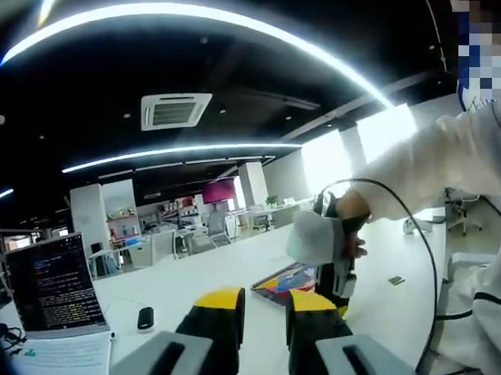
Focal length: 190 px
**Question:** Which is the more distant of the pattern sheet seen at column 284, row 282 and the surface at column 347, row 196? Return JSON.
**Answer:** {"answer": "pattern sheet seen at column 284, row 282"}

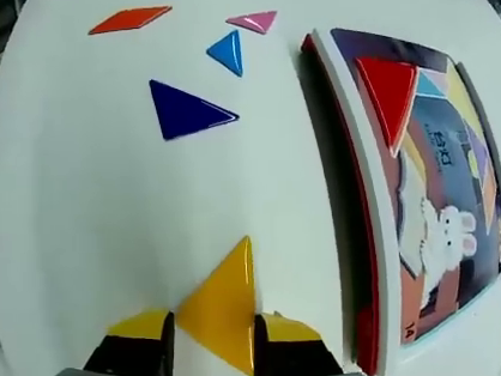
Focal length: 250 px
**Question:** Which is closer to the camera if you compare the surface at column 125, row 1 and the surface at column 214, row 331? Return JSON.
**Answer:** {"answer": "surface at column 214, row 331"}

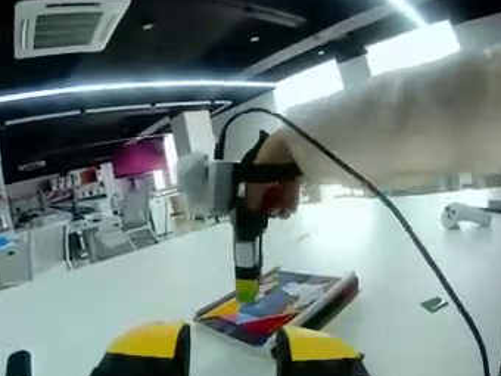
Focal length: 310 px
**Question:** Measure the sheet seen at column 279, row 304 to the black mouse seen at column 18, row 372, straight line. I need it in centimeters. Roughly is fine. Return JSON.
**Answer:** {"answer_cm": 41}

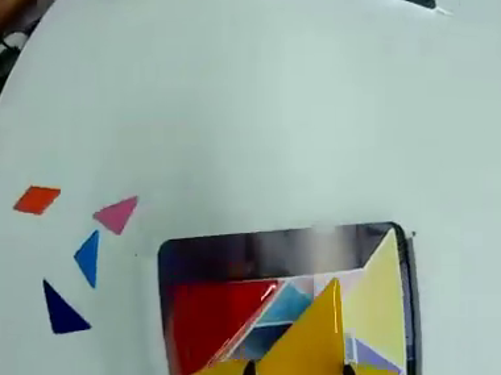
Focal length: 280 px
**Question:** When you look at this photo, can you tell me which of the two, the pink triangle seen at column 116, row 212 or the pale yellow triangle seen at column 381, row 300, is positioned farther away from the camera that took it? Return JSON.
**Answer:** {"answer": "pink triangle"}

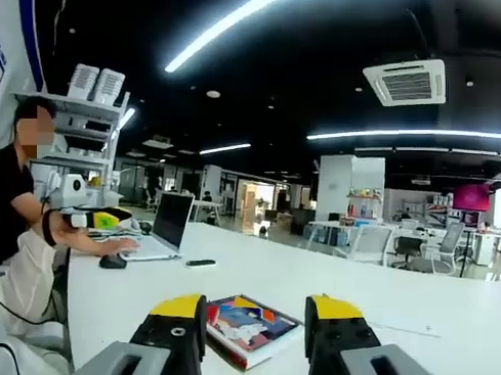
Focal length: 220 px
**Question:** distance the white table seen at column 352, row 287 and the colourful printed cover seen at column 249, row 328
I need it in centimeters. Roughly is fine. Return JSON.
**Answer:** {"answer_cm": 47}

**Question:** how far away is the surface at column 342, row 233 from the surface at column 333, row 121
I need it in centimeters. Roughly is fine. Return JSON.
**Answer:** {"answer_cm": 244}

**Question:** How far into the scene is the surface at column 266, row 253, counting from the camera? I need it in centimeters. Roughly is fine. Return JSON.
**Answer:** {"answer_cm": 108}

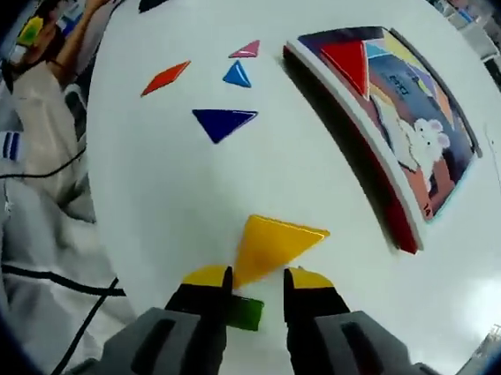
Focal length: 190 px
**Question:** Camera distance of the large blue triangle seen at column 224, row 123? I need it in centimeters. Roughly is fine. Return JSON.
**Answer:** {"answer_cm": 15}

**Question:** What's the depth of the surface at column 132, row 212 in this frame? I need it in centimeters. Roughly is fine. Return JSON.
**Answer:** {"answer_cm": 15}

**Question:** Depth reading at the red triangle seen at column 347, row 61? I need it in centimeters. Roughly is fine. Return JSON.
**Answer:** {"answer_cm": 12}

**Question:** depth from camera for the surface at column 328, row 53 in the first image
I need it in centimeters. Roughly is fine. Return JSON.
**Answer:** {"answer_cm": 173}

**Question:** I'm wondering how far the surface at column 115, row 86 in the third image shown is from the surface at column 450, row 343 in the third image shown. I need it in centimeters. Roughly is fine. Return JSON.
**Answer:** {"answer_cm": 428}

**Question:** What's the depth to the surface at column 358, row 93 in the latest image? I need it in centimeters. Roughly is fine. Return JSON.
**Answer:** {"answer_cm": 11}

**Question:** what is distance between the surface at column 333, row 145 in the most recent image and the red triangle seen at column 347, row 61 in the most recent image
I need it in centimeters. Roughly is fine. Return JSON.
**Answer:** {"answer_cm": 8}

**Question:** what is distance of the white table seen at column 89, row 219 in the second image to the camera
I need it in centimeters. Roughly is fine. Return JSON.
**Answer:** {"answer_cm": 12}

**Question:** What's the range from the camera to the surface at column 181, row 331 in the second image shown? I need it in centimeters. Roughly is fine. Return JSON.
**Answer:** {"answer_cm": 12}

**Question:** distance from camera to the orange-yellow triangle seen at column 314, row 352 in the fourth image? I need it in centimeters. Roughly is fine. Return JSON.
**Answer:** {"answer_cm": 11}

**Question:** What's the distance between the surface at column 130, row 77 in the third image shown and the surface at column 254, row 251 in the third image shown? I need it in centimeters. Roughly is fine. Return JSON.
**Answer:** {"answer_cm": 407}

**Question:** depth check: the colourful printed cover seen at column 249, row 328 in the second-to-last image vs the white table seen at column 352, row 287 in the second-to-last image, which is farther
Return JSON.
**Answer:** {"answer": "white table"}

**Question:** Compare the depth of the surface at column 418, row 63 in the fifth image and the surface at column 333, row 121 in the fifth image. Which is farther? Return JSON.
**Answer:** {"answer": "surface at column 333, row 121 in the fifth image"}

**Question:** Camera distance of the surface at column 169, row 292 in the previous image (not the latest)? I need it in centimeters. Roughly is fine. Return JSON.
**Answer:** {"answer_cm": 50}

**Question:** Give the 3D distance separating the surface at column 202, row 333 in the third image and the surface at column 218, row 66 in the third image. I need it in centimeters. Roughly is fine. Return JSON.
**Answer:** {"answer_cm": 438}

